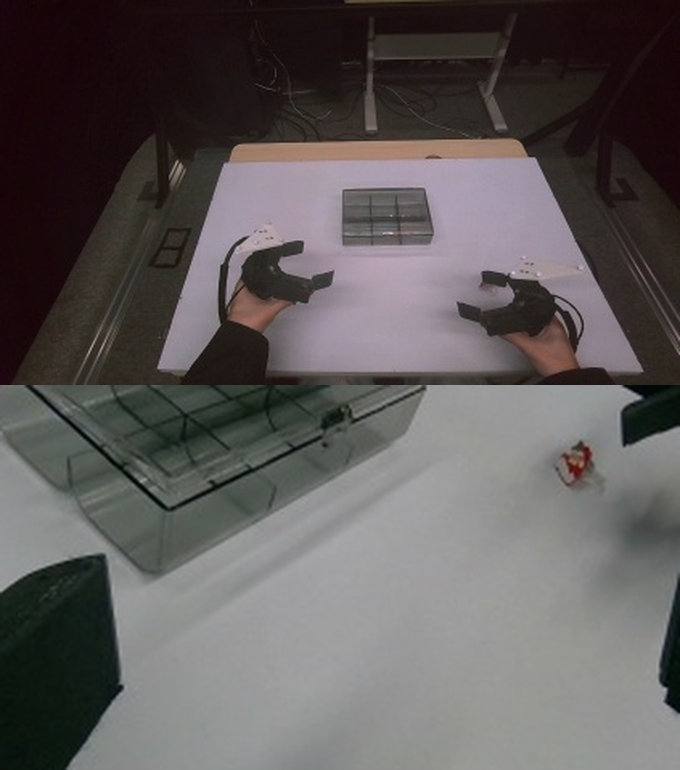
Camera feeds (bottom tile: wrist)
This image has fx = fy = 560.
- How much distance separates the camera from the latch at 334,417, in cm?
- 25.2 cm.
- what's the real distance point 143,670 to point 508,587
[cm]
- 18.2 cm.
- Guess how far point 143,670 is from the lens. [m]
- 0.206 m.
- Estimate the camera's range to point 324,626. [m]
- 0.242 m.
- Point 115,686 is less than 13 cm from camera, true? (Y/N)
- Y.
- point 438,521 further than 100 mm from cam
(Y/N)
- Y.
